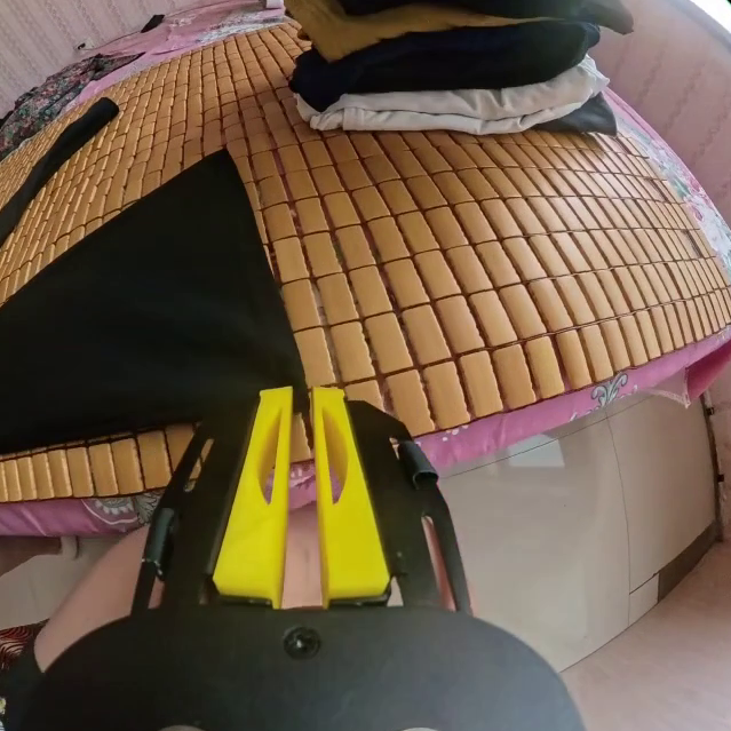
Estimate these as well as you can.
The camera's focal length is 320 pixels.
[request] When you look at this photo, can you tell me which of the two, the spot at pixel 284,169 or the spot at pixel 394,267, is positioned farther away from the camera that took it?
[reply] The spot at pixel 284,169
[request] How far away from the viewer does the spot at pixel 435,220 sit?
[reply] 22.0cm
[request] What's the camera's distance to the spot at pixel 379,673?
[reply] 3.6cm
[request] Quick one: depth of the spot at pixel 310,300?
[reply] 19.8cm
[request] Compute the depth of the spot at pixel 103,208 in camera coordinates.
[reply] 23.4cm
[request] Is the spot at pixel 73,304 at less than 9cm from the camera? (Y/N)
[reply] N
